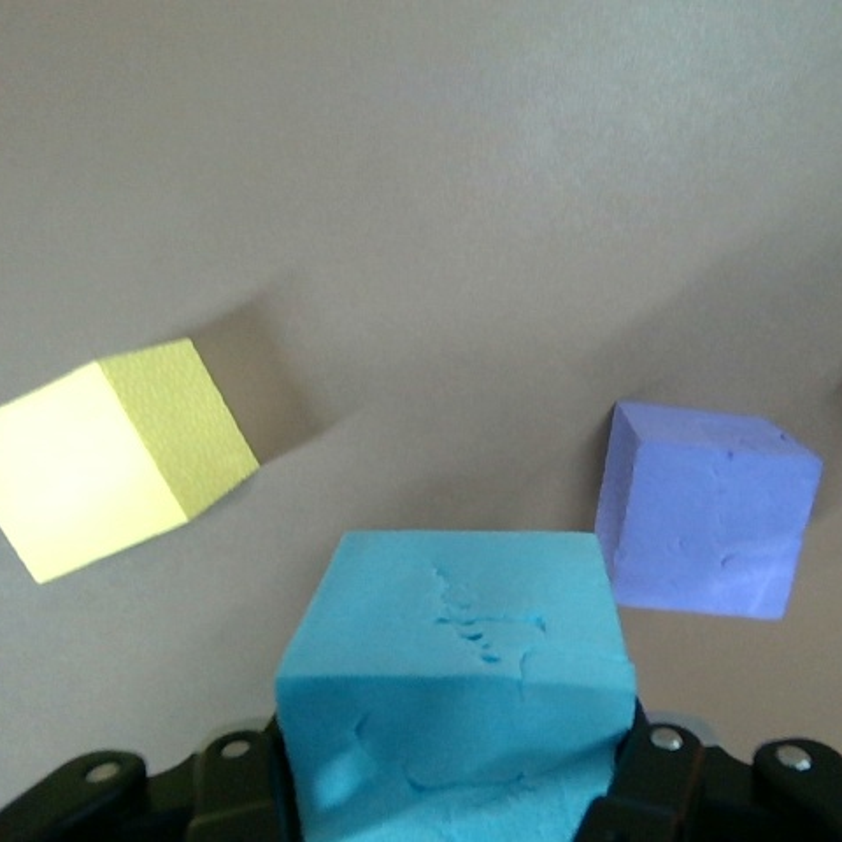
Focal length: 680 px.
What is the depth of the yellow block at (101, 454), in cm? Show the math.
True span ≈ 5.9 cm
Opposite edges: (65, 377), (141, 538)
Span in pixels = √((141 − 65)² + (538 − 377)²) = 178 px
Distance from the camera = focal length × true span / span in pixels = 680 × 5.9 / 178 = 22.5 cm
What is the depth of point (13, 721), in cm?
32.1
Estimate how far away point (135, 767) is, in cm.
10.6
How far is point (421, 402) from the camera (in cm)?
27.5
